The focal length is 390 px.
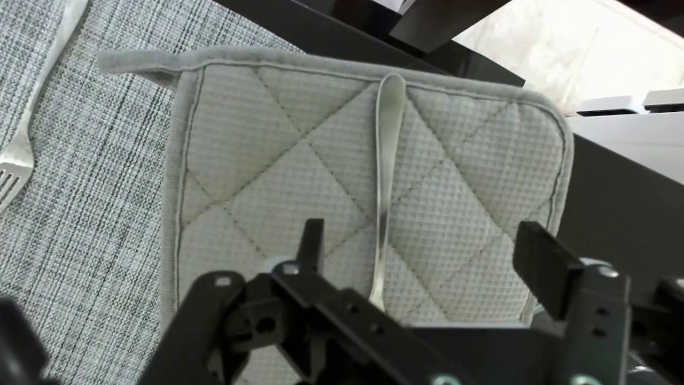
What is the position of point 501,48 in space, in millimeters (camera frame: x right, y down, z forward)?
(406, -376, 1013)

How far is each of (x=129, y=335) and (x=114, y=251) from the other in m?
0.070

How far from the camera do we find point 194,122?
17.9 cm

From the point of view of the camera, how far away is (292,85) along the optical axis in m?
0.185

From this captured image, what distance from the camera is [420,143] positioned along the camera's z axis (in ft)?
0.638

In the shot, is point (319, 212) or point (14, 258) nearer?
point (319, 212)

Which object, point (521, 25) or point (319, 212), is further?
point (521, 25)

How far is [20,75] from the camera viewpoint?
0.272 meters

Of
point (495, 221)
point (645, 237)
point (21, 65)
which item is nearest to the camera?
point (495, 221)

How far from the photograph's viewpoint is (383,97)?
18.8cm

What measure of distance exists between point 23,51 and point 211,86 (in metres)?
0.191

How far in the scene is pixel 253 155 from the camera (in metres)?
0.185

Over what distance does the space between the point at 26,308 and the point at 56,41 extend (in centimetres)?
19.8

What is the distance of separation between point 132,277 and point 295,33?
8.79 inches

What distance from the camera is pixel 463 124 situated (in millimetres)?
197

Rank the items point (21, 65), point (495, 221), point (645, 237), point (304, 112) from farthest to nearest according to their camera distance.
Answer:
point (645, 237) > point (21, 65) > point (495, 221) > point (304, 112)

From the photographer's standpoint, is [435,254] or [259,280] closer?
[259,280]

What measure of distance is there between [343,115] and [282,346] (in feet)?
0.366

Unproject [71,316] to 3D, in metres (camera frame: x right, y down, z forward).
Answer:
(-0.210, 0.094, 0.302)

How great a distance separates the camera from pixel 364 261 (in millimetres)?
198

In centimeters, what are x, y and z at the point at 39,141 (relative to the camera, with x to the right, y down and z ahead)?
(-21.8, -3.8, 28.1)

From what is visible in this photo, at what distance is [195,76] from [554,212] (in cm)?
19.7

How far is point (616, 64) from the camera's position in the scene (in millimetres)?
1058
